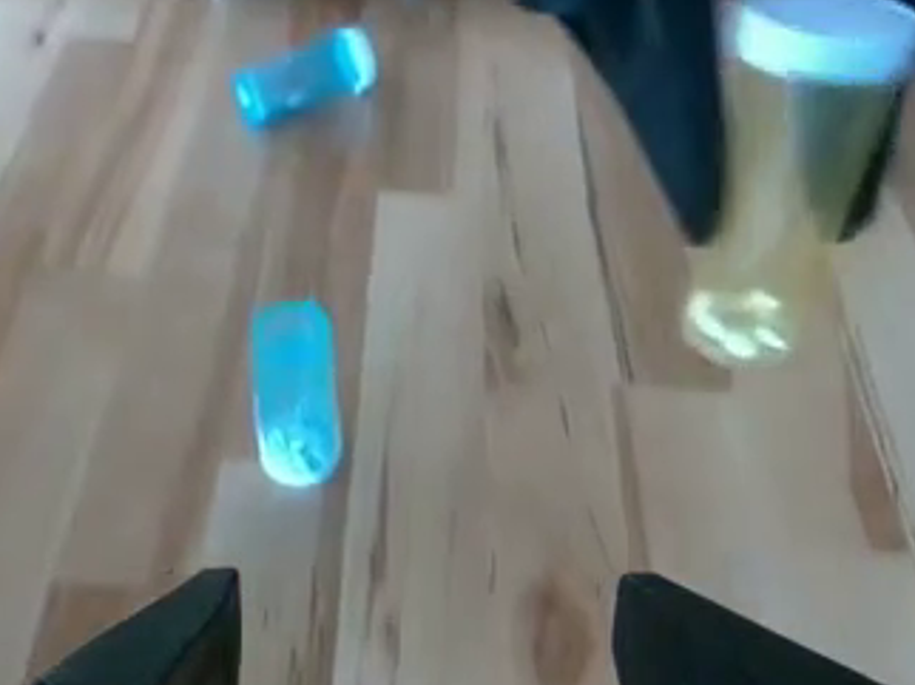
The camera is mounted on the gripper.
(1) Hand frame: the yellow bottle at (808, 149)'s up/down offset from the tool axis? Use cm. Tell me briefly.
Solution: That's 5.1 cm up, gripper frame.
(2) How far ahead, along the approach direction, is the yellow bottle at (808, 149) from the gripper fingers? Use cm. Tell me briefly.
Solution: 8.1 cm more.
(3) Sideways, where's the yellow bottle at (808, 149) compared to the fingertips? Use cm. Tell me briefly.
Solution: Just about 7.2 cm right.
